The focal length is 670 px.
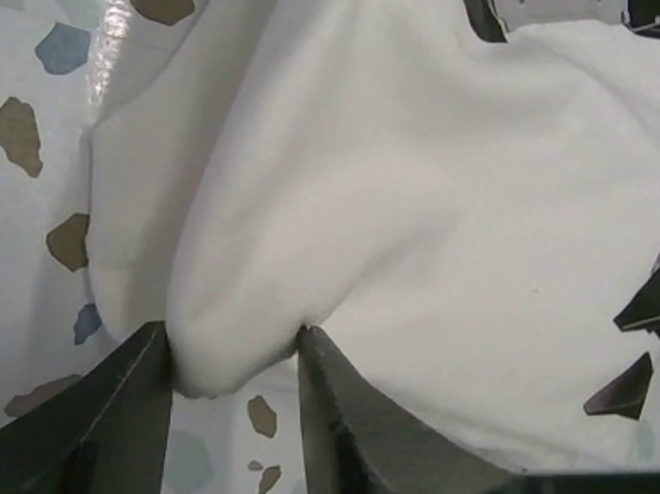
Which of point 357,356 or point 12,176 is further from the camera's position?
point 357,356

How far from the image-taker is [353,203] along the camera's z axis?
162 millimetres

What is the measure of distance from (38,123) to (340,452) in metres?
0.119

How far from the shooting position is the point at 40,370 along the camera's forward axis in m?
0.158

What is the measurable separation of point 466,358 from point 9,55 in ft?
0.489

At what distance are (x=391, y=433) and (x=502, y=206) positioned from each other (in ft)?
0.439

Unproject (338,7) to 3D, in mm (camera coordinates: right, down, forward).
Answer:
(2, -48, 133)

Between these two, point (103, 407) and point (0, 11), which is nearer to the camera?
point (103, 407)

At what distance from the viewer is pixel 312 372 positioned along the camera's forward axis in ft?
0.396

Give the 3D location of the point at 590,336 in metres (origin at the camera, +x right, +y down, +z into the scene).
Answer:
(0.086, 0.030, 0.230)

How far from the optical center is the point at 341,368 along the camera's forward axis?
116mm

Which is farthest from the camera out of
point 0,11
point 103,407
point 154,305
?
point 154,305

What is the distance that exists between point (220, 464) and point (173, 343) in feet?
0.223

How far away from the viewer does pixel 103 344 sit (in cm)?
16.8

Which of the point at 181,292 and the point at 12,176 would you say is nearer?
the point at 181,292

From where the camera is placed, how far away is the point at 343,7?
13.3 cm

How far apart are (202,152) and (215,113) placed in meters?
0.013

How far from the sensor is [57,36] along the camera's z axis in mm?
162

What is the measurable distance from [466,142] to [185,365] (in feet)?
0.334

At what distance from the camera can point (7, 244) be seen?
15.4 centimetres

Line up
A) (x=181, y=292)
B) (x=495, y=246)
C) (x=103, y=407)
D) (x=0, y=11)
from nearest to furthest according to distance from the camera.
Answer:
1. (x=103, y=407)
2. (x=181, y=292)
3. (x=0, y=11)
4. (x=495, y=246)

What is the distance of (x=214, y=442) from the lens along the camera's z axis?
0.187m

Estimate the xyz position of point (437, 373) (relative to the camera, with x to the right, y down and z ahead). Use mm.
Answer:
(30, 36, 192)
